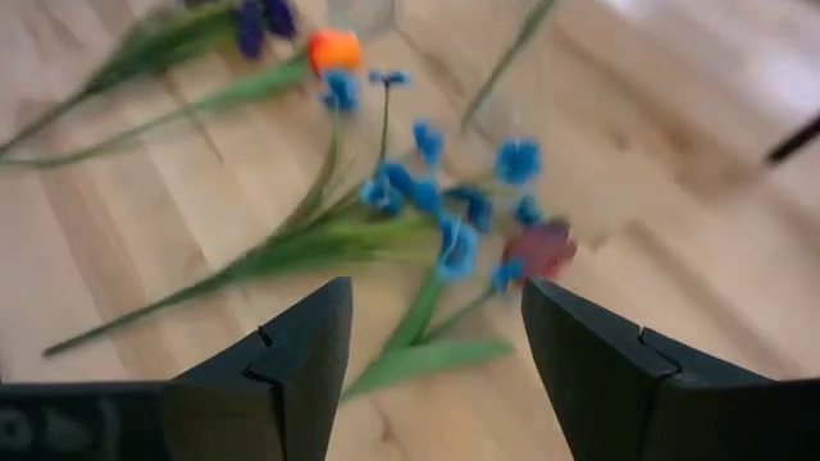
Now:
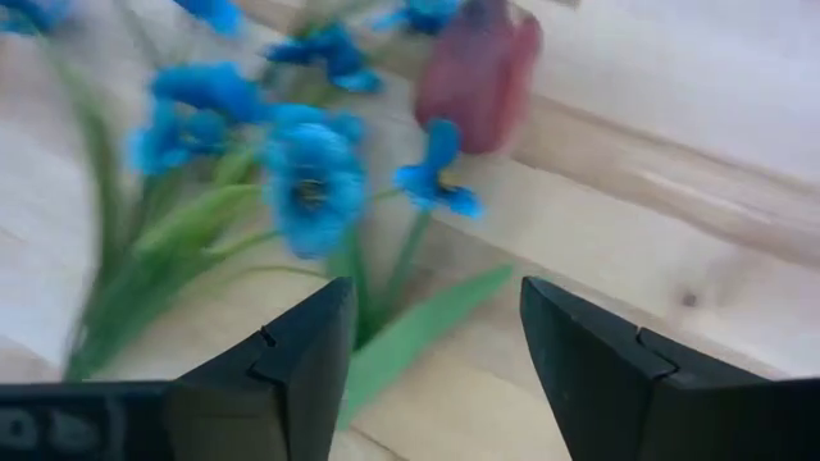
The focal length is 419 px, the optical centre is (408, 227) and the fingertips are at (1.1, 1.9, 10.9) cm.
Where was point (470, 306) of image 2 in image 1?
[484, 356]
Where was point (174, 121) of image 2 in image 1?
[384, 187]
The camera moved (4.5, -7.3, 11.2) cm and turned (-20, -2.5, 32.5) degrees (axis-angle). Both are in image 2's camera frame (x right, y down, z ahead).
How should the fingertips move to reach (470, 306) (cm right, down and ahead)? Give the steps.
In image 1: (484, 356)
Lens distortion: small
Corrected for the turn = (484, 356) rotated by (20, 2.5, -32.5) degrees = (517, 149)
Shift in y = 149 - 306 = -157 px
Pixels from centre = 149 - 227 = -78 px
Depth = (focal length × move down - pixels from centre × move ahead) / shift = (419 × (-7.3) - (-78) × 11.2) / (-157) = (-3058.7 - (-873.6)) / (-157) = -2185.1 / (-157) = 13.9 cm
Right of the camera = (x - centre x) × depth / focal length = (470 - 408) × 13.9 / 419 = 2.1 cm
Down from the camera = (y - centre y) × depth / focal length = (306 - 227) × 13.9 / 419 = 2.6 cm
From the fingertips = (right, down, depth) - fingertips = (2.1, 2.6, 13.9) - (1.1, 1.9, 10.9) = (1.0, 0.7, 3.0) cm
Between the fingers? no
